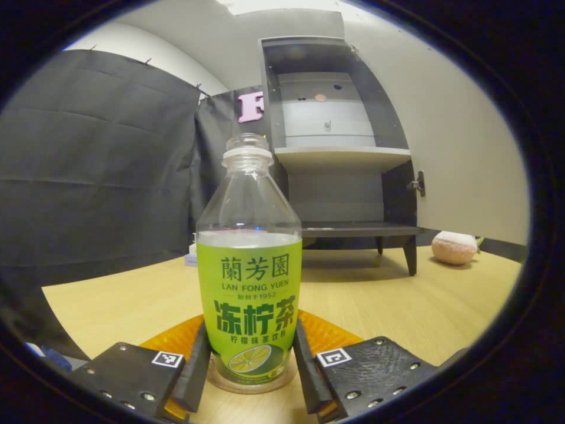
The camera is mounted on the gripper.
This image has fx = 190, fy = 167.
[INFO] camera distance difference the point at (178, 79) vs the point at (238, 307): 92.5 centimeters
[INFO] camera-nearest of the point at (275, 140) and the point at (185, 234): The point at (275, 140)
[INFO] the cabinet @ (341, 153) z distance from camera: 42.9 centimeters
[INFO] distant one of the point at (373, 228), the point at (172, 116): The point at (172, 116)
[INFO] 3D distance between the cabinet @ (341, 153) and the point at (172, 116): 118.9 centimeters
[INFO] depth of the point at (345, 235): 41.1 centimeters
